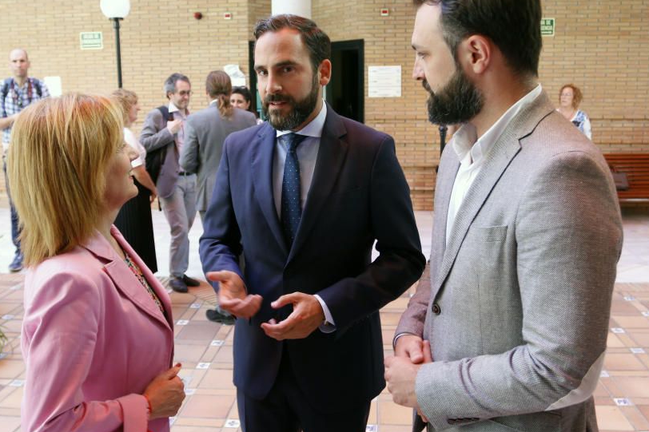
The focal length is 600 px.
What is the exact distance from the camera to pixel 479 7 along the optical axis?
118 cm

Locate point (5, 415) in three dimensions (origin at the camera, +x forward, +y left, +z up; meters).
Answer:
(3.49, 1.87, -1.17)

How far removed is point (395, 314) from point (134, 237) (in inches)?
90.9

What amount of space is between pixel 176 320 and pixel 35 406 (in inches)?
154

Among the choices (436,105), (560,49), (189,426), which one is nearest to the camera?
(436,105)

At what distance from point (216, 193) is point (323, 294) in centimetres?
60

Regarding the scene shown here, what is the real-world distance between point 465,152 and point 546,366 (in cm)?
53

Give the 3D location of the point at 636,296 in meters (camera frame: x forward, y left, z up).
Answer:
(5.59, -2.90, -0.75)

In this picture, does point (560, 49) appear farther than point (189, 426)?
Yes

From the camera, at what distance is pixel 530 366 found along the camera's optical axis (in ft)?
3.63

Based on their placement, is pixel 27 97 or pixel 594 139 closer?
pixel 27 97

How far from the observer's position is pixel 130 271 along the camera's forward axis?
1474mm

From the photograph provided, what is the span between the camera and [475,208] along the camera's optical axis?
1.21 m

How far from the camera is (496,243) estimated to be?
1163 mm

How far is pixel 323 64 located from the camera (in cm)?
205

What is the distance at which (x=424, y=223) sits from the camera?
914cm

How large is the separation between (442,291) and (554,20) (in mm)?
9479

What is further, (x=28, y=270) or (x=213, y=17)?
(x=213, y=17)

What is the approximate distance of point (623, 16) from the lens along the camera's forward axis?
9511mm

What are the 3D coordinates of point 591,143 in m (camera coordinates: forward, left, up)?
(1.15, -0.51, 0.14)

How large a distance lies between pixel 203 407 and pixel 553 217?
2999 millimetres

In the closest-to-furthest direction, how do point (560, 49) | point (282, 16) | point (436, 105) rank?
point (436, 105) < point (282, 16) < point (560, 49)

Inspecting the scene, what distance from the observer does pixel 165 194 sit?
18.4 feet
